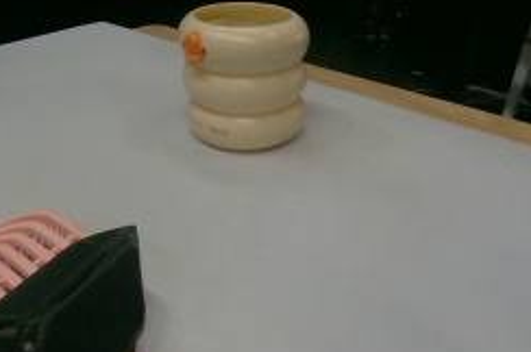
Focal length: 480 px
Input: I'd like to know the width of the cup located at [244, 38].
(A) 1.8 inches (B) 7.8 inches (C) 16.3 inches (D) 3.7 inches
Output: (D)
